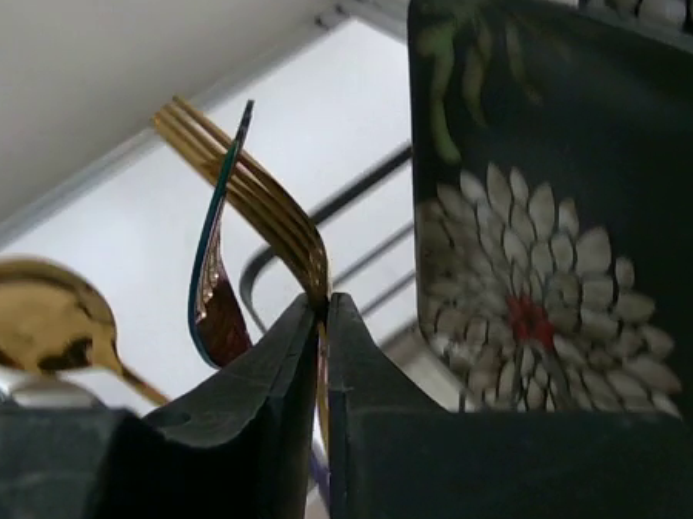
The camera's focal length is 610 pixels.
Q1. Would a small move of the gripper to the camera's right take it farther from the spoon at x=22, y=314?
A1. yes

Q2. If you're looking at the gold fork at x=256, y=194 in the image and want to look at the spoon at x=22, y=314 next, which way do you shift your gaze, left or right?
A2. left

